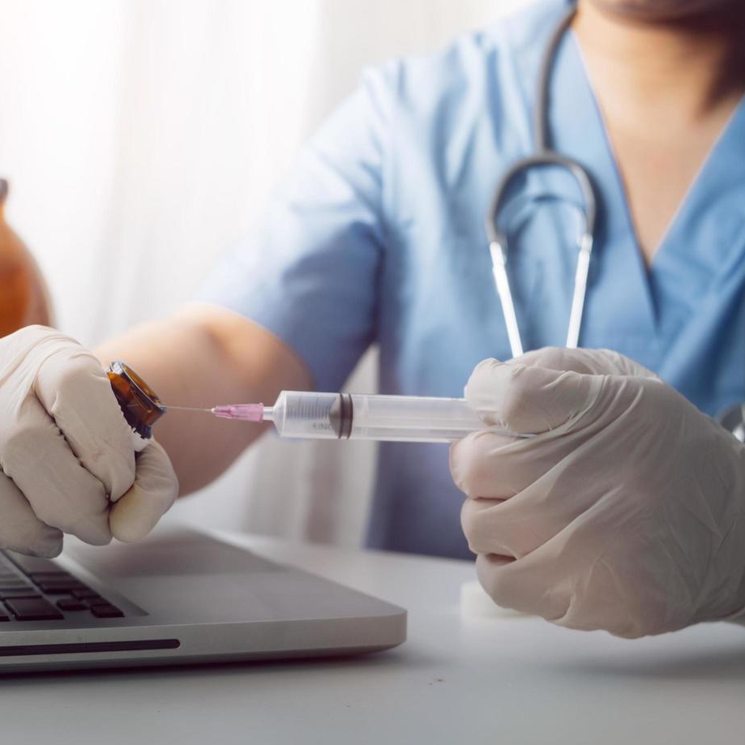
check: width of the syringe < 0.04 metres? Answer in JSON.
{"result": true}
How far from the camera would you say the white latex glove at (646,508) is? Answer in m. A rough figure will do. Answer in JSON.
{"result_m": 0.56}
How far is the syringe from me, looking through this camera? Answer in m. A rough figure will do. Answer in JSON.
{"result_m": 0.59}
